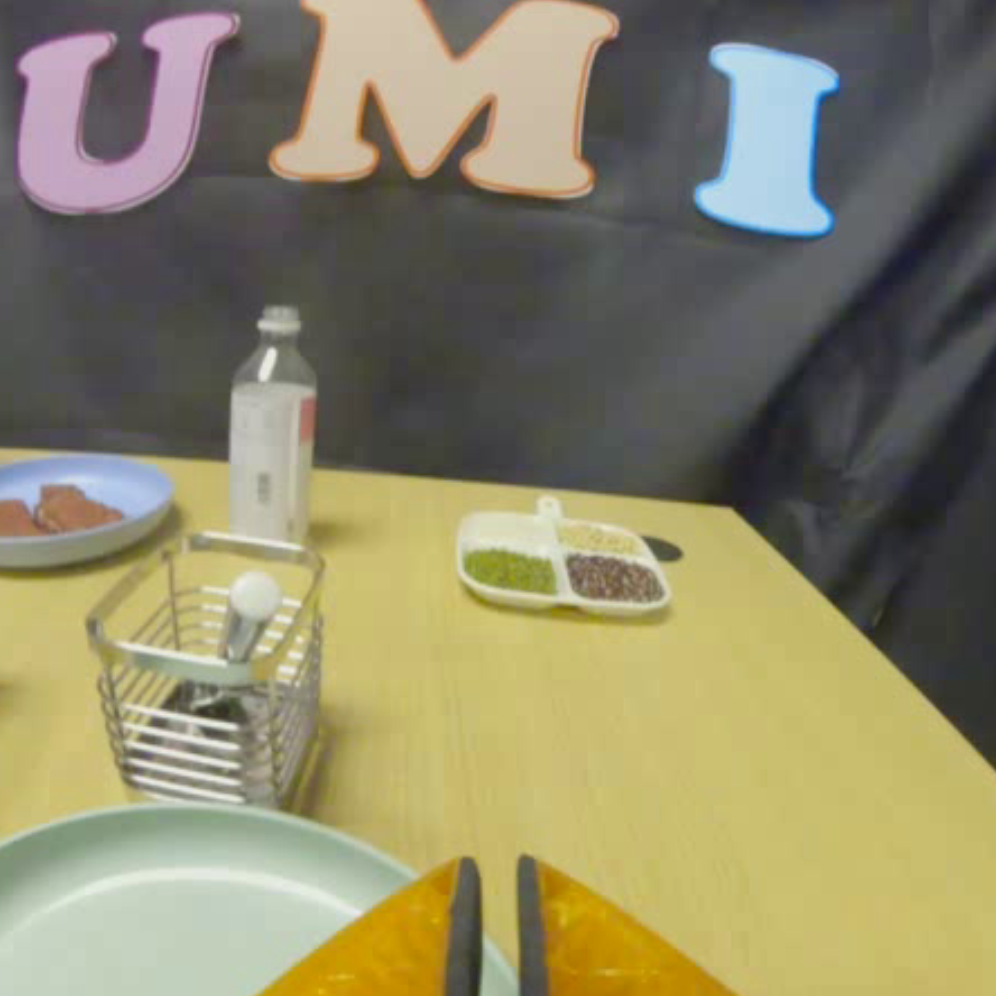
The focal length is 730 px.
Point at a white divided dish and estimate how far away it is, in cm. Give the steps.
Position in the image: (530, 535)
Edges: (455, 547), (657, 561)
Size in pixels = sqrt((657 - 455)**2 + (561 - 547)**2) = 202 px
True size ~ 15.9 cm
Depth = focal length * true size / size in pixels = 730 * 15.9 / 202 = 57.5 cm
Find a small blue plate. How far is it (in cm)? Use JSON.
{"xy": [122, 483], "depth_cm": 56.6}
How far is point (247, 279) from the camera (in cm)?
70.8
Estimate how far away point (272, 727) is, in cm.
28.4
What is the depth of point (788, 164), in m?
0.69
